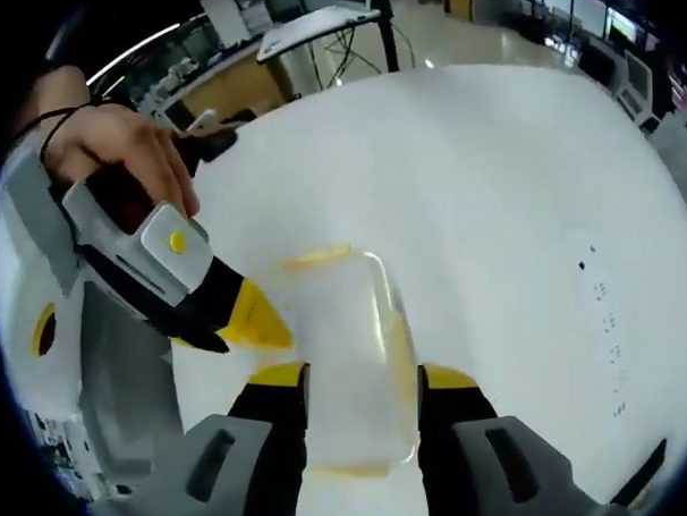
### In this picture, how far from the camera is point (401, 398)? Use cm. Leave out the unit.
19.2

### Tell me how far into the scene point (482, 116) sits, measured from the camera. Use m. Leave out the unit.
0.292

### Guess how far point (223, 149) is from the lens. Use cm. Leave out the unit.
43.7

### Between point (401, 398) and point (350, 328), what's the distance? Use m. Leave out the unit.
0.087

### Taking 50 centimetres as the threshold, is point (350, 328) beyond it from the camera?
no

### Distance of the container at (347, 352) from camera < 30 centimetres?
yes

